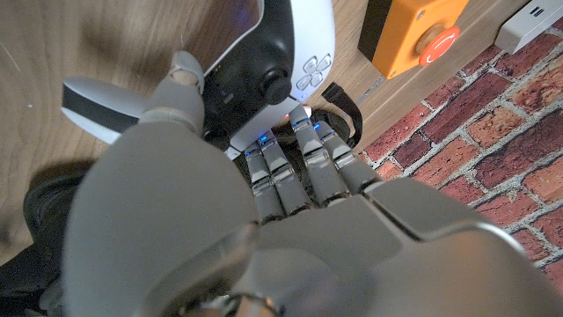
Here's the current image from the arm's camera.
Input: So how far away from us is the point at 464,29 in this picture?
[A] 6.6 in
[B] 3.1 in
[C] 14.0 in
Output: C
Input: How far off is the point at 503,39 from the point at 373,121?
[A] 2.4 in
[B] 11.6 in
[C] 4.0 in
[D] 6.8 in
Output: B
Input: Does the point at 478,90 sit beyond the 50 in mark from the camera?
[A] Yes
[B] No
Output: B
Input: how far away is the point at 362,31 from the point at 464,29
[A] 7.3 in
[B] 10.6 in
Output: B
Input: Does the point at 45,110 appear deeper in the image than the point at 373,121?
[A] Yes
[B] No
Output: B
Input: How much larger is the depth of the point at 503,39 than that of the point at 362,31?
[A] 2.6 in
[B] 6.8 in
[C] 4.2 in
[D] 11.0 in
Output: B
Input: How far into the scene is the point at 267,31, counting from the camera?
[A] 7.7 in
[B] 3.7 in
[C] 16.0 in
Output: B
